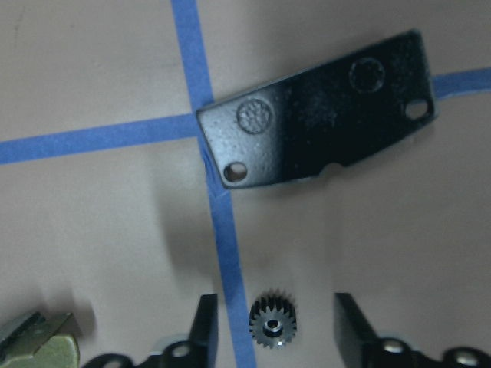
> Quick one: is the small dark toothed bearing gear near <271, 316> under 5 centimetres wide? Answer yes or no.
yes
